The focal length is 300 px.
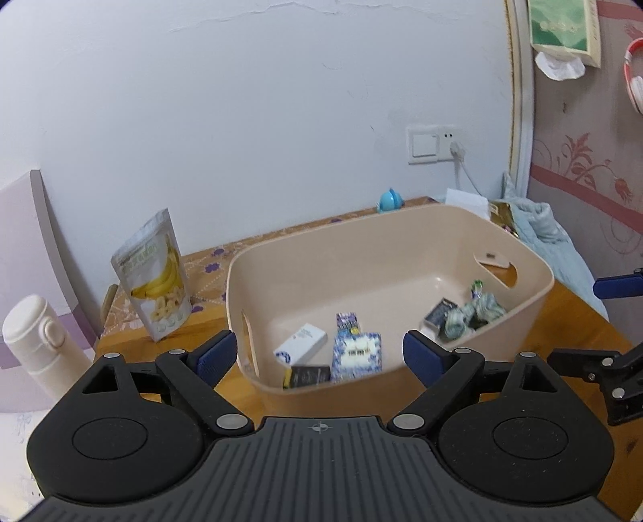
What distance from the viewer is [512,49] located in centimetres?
55.2

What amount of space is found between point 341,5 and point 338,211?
452 mm

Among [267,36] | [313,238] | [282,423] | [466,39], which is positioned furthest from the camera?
[466,39]

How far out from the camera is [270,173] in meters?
0.564

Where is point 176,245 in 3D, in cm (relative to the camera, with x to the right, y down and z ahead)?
(-21.5, -2.5, 41.2)

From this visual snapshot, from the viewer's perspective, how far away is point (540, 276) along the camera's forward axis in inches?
9.48

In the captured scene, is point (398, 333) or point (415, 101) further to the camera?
point (415, 101)

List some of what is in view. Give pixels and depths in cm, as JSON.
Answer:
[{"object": "bin", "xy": [306, 257], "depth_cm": 35.3}, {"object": "banana bag", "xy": [155, 281], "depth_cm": 35.7}]

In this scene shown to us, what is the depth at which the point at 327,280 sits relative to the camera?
37.6cm

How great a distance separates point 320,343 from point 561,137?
810 millimetres

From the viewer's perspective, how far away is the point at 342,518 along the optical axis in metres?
0.035

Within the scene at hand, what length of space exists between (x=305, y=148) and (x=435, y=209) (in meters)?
0.305

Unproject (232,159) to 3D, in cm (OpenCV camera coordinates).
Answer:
(-16.5, -19.5, 52.5)

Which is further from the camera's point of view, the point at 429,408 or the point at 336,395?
the point at 336,395

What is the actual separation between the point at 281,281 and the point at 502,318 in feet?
0.810

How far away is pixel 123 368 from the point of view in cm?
7.8

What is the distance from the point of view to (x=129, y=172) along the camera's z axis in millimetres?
465

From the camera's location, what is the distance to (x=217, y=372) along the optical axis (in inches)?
4.48
